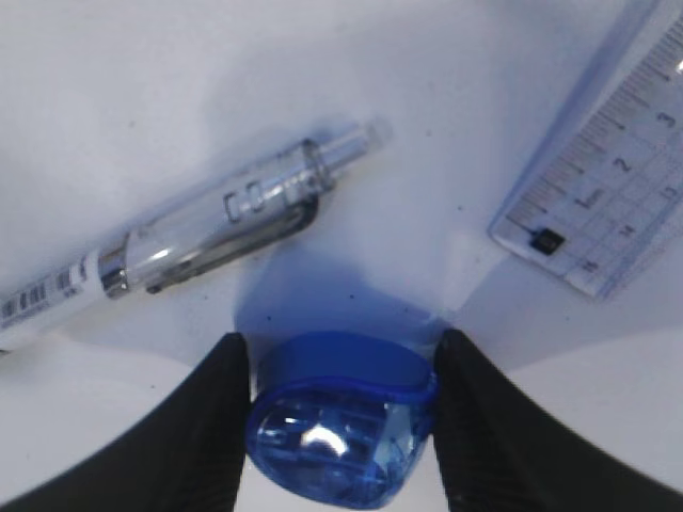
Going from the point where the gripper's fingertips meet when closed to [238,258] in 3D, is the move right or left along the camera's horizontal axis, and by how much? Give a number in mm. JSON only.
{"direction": "left", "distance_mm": 21}

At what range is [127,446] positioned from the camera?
75mm

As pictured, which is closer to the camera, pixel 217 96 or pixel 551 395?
pixel 217 96

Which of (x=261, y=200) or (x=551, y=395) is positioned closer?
(x=261, y=200)

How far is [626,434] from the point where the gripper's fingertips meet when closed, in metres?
0.075

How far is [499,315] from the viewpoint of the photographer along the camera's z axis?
0.116 meters

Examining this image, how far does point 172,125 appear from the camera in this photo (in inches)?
3.98

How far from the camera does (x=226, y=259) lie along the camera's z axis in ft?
0.352

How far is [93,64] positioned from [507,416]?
3.71 inches

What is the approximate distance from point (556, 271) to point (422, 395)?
0.123 ft

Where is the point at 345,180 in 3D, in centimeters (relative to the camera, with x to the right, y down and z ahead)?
(0.0, -1.1, 10.4)

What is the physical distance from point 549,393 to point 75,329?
11.4cm

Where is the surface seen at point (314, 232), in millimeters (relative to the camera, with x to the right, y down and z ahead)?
(-6, -1, 109)

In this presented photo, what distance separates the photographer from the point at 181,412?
84 mm

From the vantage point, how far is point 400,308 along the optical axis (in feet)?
0.384

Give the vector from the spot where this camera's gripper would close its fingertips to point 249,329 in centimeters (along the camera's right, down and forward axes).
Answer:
(-2.1, -0.4, 0.1)

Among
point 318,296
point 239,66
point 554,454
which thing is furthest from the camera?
point 318,296

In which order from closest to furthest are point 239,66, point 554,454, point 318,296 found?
point 554,454
point 239,66
point 318,296

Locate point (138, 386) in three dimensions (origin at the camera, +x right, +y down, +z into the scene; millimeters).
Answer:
(-52, 38, 134)

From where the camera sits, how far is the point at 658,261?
0.348 ft

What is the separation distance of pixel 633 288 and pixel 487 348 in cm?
3.3

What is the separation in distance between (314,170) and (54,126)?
0.052 metres

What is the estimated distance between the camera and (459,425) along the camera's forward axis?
0.311ft

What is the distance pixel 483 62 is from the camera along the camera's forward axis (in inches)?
3.61

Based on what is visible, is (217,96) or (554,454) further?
(217,96)

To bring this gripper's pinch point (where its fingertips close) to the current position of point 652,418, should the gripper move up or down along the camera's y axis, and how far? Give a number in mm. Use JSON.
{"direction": "down", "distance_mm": 18}
